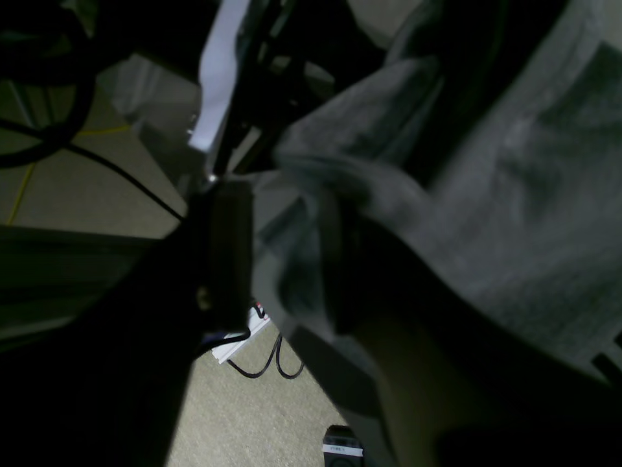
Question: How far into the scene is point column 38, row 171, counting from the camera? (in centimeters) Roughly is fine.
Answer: 130 cm

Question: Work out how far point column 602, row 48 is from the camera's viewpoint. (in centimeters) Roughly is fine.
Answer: 20 cm

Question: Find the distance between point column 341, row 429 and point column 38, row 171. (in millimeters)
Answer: 1413 mm

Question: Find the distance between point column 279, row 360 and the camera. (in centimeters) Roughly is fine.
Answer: 99 cm

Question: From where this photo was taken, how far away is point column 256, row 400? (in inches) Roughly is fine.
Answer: 39 in

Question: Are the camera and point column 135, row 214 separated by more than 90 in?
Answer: no

